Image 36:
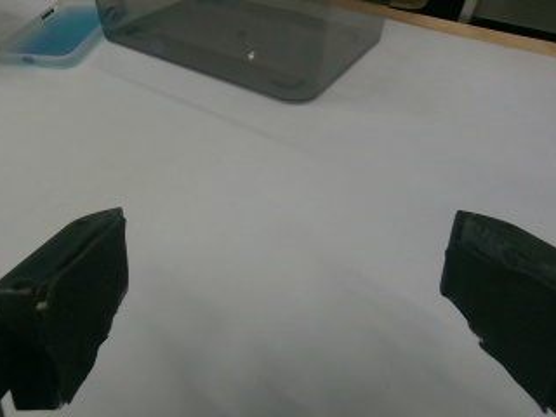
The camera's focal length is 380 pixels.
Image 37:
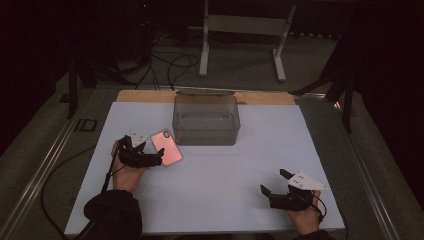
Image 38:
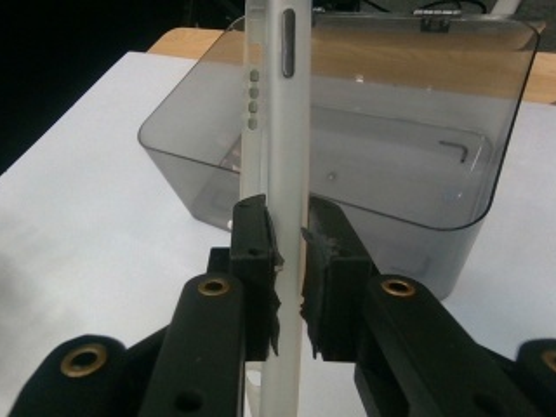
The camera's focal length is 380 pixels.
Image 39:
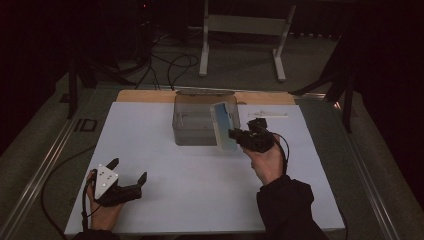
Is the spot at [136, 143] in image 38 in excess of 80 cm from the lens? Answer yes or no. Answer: No.
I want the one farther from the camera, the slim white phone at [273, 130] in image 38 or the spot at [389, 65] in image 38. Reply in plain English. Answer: Ranking the slim white phone at [273, 130] in image 38 and the spot at [389, 65] in image 38 by depth, the farther comes out as the spot at [389, 65] in image 38.
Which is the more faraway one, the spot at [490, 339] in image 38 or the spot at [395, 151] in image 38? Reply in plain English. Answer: Of the spot at [490, 339] in image 38 and the spot at [395, 151] in image 38, the one farther from the camera is the spot at [395, 151] in image 38.
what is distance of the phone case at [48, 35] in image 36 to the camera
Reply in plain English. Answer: Relative to the camera, the phone case at [48, 35] in image 36 sits at a depth of 34.3 cm.
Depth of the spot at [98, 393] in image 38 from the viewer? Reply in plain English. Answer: The z-distance from the camera to the spot at [98, 393] in image 38 is 4.9 cm.
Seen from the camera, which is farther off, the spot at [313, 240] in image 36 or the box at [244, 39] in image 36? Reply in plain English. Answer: Of the spot at [313, 240] in image 36 and the box at [244, 39] in image 36, the one sitting further away is the box at [244, 39] in image 36.
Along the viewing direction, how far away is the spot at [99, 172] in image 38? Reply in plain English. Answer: The depth of the spot at [99, 172] in image 38 is 40.7 cm.
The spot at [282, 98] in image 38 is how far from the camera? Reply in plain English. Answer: The picture puts the spot at [282, 98] in image 38 at a depth of 9.1 cm.
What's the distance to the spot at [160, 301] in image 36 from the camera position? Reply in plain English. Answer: Along the camera's viewing axis, the spot at [160, 301] in image 36 is 16.5 cm out.
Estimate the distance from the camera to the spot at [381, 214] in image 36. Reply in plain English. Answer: The scene depth at the spot at [381, 214] in image 36 is 20.9 cm.
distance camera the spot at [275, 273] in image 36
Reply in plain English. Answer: Relative to the camera, the spot at [275, 273] in image 36 sits at a depth of 17.9 cm.
